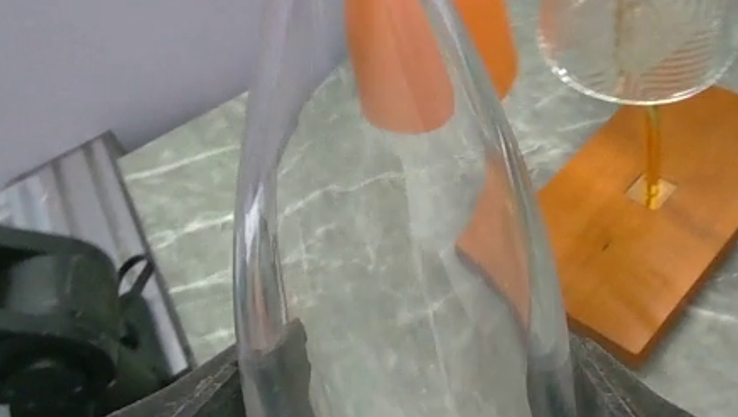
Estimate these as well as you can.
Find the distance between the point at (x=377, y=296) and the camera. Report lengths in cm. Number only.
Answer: 12
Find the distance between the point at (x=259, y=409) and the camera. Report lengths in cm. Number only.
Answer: 13
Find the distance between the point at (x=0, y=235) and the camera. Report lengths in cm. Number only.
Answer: 38
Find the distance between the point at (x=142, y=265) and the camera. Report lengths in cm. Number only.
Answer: 56
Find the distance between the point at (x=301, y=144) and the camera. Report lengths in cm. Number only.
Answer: 12
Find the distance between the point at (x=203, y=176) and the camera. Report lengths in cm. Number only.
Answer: 62
